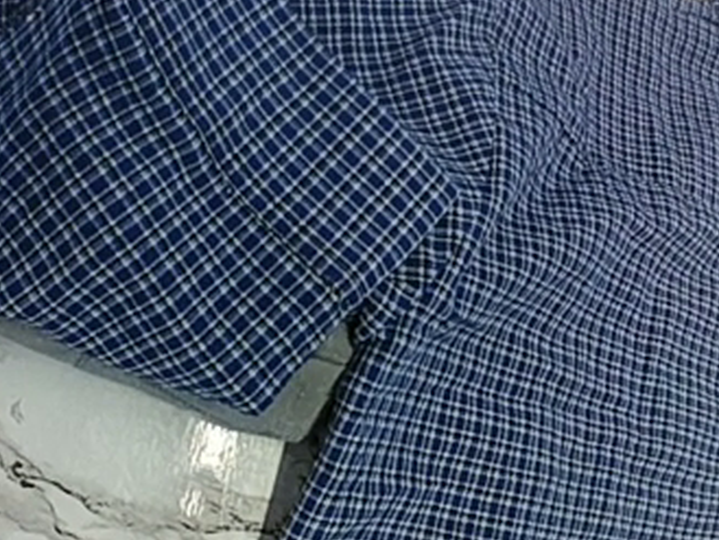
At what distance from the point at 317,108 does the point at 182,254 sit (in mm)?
61

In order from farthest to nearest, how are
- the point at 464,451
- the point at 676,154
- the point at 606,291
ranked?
the point at 676,154 > the point at 606,291 > the point at 464,451

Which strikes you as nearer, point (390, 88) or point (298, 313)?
point (298, 313)

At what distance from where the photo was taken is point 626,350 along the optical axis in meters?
0.310

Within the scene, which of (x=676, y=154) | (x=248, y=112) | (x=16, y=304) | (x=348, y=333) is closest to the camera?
(x=16, y=304)

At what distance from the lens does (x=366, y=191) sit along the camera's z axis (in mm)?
210

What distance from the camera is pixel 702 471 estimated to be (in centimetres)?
31.4

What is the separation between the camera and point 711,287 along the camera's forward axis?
0.336 m

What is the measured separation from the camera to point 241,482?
238mm

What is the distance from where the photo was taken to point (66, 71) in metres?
0.167

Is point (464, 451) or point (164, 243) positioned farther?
point (464, 451)

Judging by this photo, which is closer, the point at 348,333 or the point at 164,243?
the point at 164,243

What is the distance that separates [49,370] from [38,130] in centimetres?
8.7

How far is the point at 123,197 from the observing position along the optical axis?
0.175m

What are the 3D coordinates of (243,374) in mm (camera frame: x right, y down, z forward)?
(-31, 28, 192)

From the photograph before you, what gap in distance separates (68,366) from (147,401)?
0.092ft

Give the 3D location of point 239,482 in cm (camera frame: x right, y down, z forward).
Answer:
(-4.0, 7.1, 23.8)

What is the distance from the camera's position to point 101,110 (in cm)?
17.4

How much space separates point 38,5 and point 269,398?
0.116 metres

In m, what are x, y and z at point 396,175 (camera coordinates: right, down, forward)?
(0.011, -0.027, 0.213)

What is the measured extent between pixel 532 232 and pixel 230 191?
125mm

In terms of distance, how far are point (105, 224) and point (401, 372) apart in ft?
0.356

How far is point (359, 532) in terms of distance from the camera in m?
0.240
